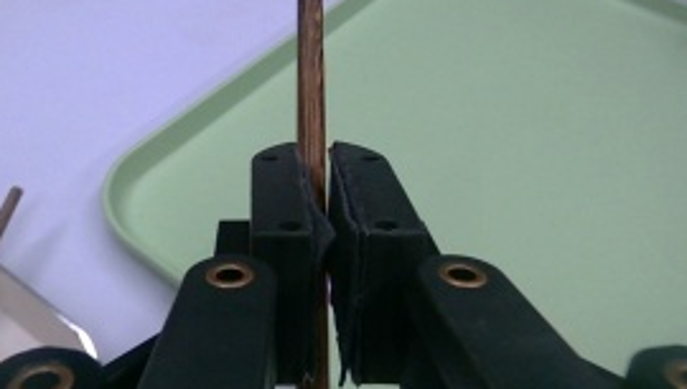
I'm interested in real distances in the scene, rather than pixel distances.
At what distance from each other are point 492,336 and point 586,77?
32.9 cm

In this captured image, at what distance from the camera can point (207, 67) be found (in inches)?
11.91

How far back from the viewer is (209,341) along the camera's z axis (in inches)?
2.44

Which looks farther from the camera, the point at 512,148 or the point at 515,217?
the point at 512,148

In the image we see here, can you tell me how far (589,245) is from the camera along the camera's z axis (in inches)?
10.43

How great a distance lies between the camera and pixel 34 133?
9.79 inches

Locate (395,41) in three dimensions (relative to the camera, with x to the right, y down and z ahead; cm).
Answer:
(3.0, -9.3, 34.5)

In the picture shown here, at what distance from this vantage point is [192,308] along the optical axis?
67 millimetres

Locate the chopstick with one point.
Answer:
[309, 102]

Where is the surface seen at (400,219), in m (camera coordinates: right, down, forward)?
(0.008, 0.004, 0.086)

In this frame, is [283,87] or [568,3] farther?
[568,3]

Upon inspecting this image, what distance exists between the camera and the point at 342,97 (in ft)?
0.99

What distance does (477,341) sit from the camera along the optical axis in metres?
0.07

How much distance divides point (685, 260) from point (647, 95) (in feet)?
0.41

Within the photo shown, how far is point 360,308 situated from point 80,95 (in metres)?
0.24

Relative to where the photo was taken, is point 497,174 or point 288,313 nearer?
point 288,313

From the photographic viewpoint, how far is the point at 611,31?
1.305ft

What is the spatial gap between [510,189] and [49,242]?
0.695ft
